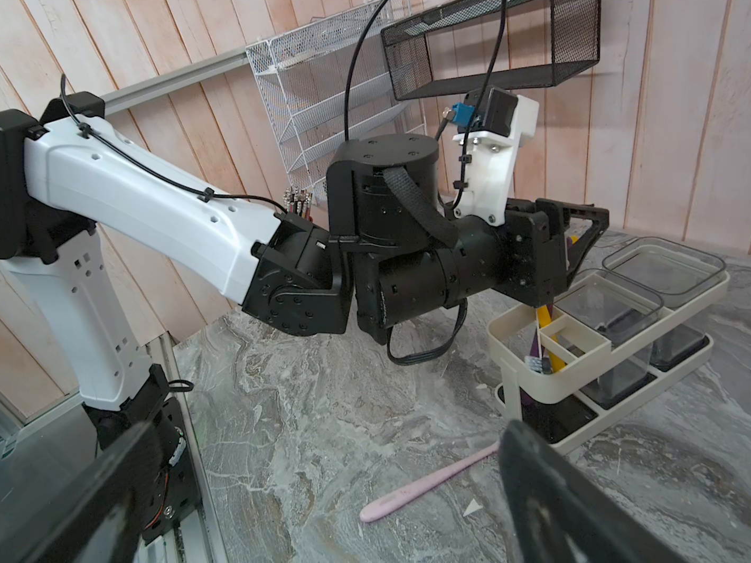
> Across and up/down, how far is the pink toothbrush from where the TCP is pointing (inches)?
Right: 3.6 inches, down: 11.5 inches
> how much further forward from the fingertips to the pink toothbrush
Report lengths in inches.
6.4 inches
